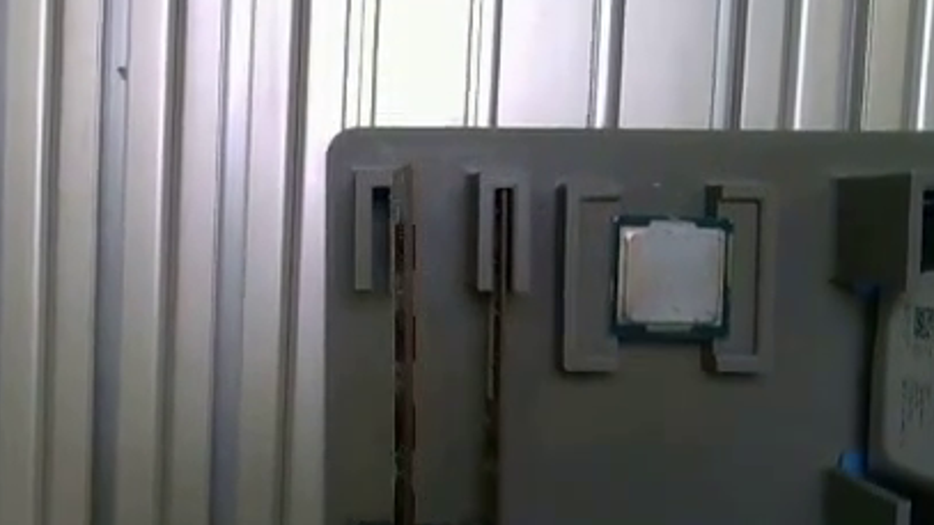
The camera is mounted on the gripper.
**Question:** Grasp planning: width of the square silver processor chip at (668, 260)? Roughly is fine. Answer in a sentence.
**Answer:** It's about 3 centimeters across.

